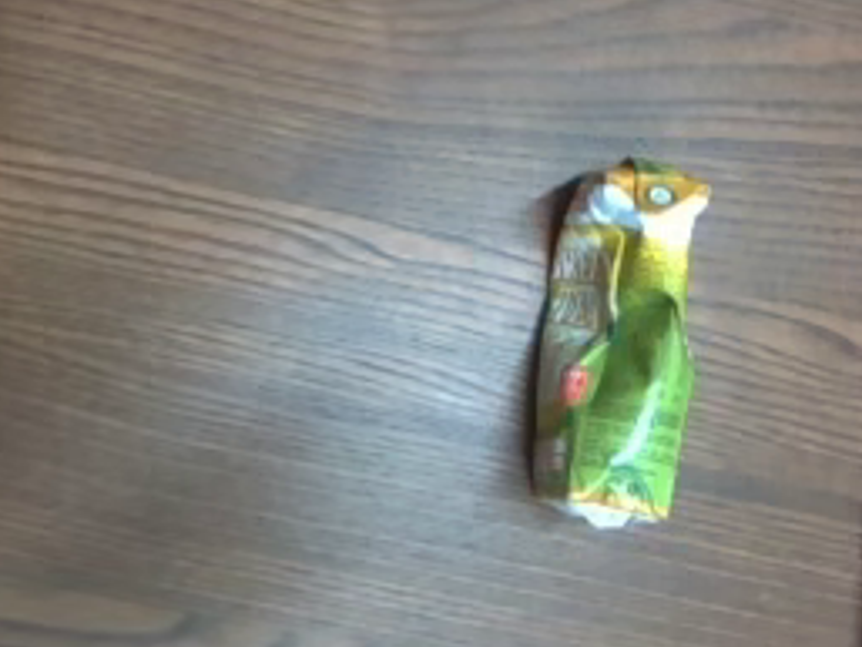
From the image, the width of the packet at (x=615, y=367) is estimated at 0.06 metres.
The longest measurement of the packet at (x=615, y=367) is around 0.13 metres.
